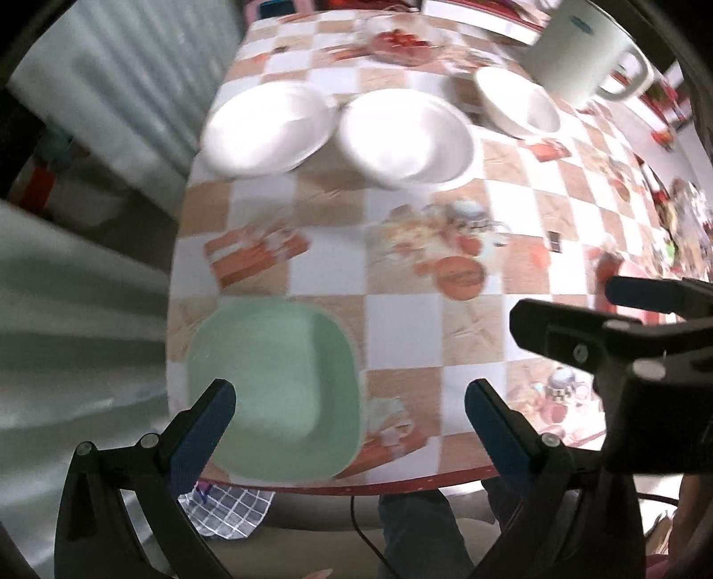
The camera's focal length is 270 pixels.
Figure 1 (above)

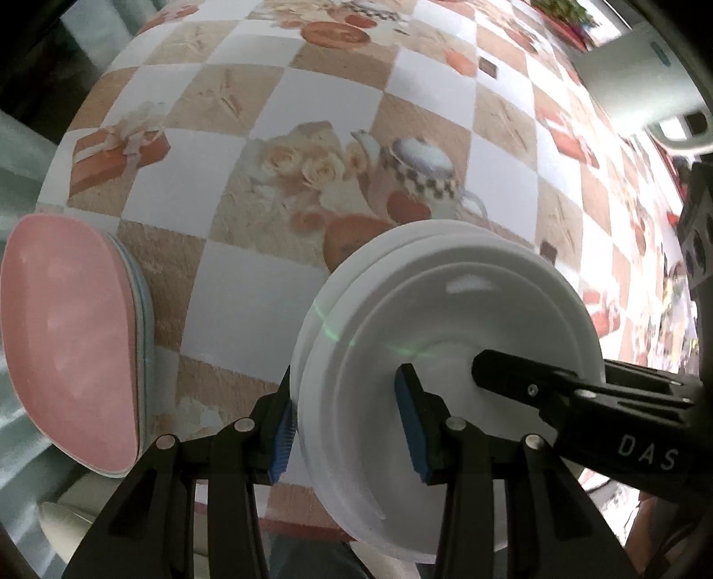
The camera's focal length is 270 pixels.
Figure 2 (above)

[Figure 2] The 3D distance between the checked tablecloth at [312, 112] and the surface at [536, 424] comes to 210 mm.
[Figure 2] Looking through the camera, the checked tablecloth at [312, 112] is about 126 mm away.
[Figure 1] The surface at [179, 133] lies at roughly 575 mm from the camera.
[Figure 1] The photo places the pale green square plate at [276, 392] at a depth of 213 mm.
